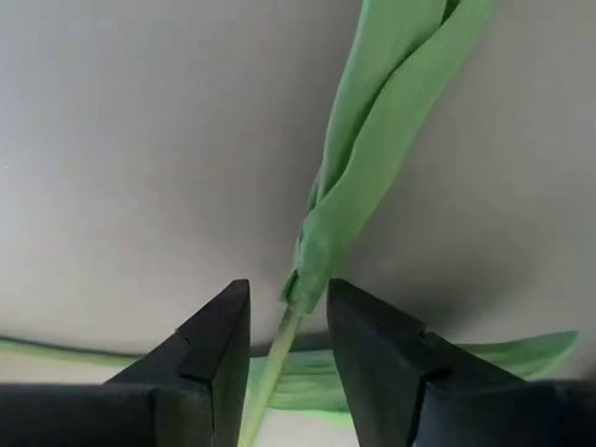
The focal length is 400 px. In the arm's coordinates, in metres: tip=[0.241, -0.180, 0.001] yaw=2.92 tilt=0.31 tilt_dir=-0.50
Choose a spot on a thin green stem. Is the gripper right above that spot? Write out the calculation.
Thin green stem: pixel (270, 371)
Spot straight below the gripper: (299, 294)
Error right in the picture: about -0.008 m
Error up in the picture: about -0.027 m
Picture right, in the arm's axes = (cos(yaw), sin(yaw)) = (cos(2.92), sin(2.92)) = (-0.976, 0.220)
Picture up, in the arm's axes = (-sin(yaw), cos(yaw)) = (-0.220, -0.976)
Move = error right * picture right + error up * picture up = -0.008 * (-0.976, 0.220) + (-0.027) * (-0.220, -0.976) = (0.014, 0.025) m
Target = tip + move = (0.241, -0.180) + (0.014, 0.025) = (0.255, -0.155) m
Distance to move = sqrt(0.014^2 + 0.025^2) = 0.029 m
Lined up (within 0.02 m)? 0.029 >= 0.02, so no
